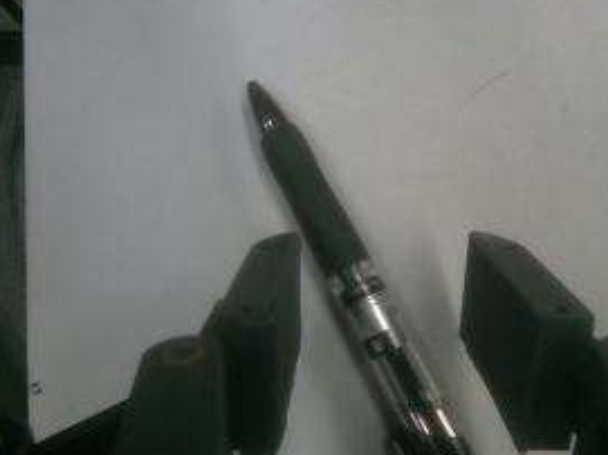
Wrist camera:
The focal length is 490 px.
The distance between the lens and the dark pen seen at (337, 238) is 0.114 meters.
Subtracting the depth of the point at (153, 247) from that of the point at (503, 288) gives -0.047 meters.
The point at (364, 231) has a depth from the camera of 0.123 meters.
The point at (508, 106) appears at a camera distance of 0.129 meters.
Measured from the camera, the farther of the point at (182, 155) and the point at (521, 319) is the point at (182, 155).
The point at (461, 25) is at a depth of 0.135 meters.
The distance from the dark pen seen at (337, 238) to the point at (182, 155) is 0.047 meters.
